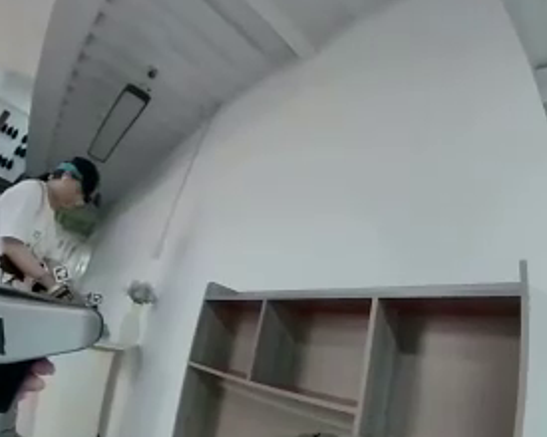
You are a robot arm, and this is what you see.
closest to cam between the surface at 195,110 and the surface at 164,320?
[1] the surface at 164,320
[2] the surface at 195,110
[1]

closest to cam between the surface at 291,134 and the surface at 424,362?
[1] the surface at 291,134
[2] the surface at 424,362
[2]

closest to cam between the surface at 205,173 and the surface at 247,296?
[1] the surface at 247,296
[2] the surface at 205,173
[1]

